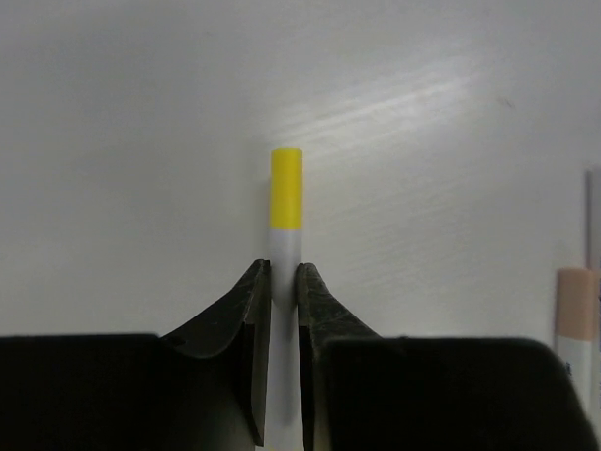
Prompt: What's the camera depth reading for the yellow-capped marker near (286, 192) (inches)? Tell me briefly.
Response: About 5.8 inches from the camera.

Prompt: I want to know how far the yellow-capped marker near (286, 192) is from pixel (284, 425). Report lengths in inches. Tell me briefly.
Response: About 3.5 inches, straight-line.

Prompt: What's the depth to pixel (61, 241) (inches)? Answer in a sentence.
Response: I'd say 6.8 inches.

